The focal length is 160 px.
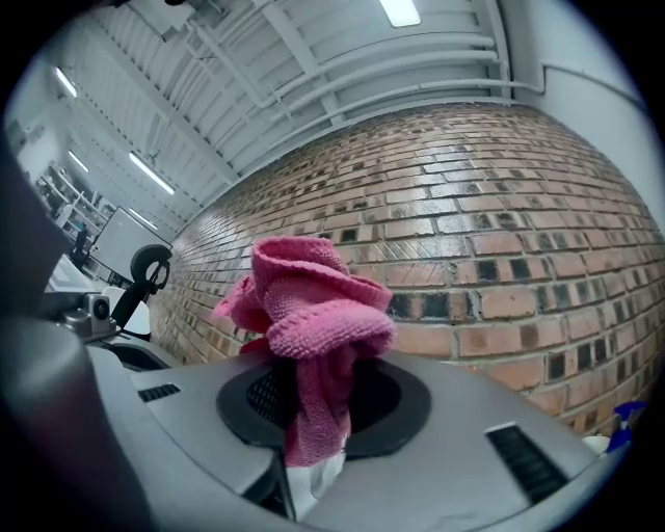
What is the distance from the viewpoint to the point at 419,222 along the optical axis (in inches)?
13.19

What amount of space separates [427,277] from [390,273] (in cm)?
7.4

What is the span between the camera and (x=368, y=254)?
357 millimetres

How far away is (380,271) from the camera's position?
1.056 feet

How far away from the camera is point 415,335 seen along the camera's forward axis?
23.5 centimetres

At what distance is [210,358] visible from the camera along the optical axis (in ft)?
1.365

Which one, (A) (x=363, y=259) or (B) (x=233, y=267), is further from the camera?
(B) (x=233, y=267)

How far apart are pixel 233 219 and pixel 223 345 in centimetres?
81.7

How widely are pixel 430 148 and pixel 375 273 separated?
561mm

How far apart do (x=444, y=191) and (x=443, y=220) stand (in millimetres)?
109

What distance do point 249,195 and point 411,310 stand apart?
121.6cm

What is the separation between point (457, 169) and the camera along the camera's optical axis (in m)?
0.354

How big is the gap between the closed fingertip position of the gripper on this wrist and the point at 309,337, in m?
0.050

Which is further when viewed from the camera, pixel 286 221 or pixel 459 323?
pixel 286 221

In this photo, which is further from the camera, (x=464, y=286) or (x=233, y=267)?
(x=233, y=267)

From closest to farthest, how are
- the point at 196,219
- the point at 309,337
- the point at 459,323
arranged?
the point at 309,337 < the point at 459,323 < the point at 196,219

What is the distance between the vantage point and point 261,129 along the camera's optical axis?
1386mm

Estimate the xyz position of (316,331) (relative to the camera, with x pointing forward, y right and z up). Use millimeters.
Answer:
(63, -5, -29)

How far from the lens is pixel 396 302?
0.277 metres

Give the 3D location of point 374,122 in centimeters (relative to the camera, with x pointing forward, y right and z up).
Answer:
(82.1, 30.8, 95.9)

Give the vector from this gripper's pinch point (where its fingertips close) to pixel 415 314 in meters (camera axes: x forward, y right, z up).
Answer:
(0.145, 0.160, -0.036)

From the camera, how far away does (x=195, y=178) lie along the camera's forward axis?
1.984 m

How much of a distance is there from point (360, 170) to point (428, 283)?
0.496 meters

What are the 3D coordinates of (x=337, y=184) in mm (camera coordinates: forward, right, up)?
(567, 32, 308)

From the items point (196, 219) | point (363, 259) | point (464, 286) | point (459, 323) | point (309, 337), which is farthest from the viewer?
point (196, 219)

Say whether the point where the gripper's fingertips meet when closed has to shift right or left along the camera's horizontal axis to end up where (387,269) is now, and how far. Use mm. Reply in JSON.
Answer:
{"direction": "right", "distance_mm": 129}

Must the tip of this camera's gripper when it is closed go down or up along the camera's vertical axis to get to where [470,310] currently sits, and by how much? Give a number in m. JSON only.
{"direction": "down", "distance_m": 0.026}
